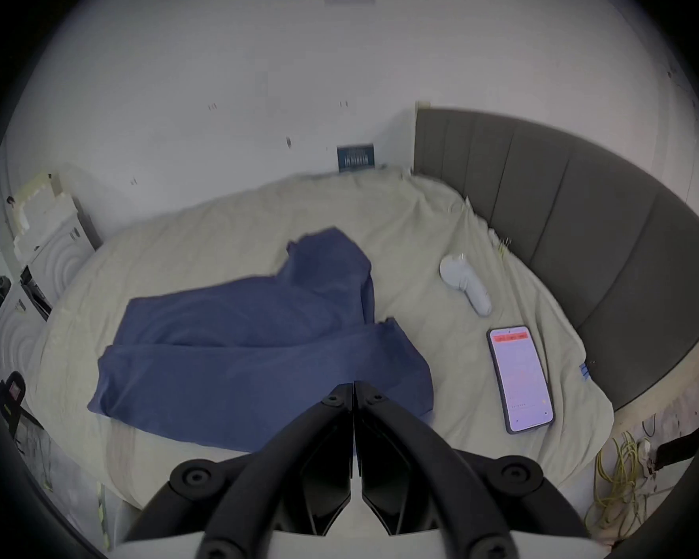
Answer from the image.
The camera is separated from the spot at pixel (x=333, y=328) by 13in.
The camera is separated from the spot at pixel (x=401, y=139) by 37in.
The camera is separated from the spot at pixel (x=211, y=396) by 10in.
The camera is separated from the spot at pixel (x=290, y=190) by 32in.
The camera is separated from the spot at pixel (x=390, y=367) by 10in.
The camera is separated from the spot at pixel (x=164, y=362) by 12in.
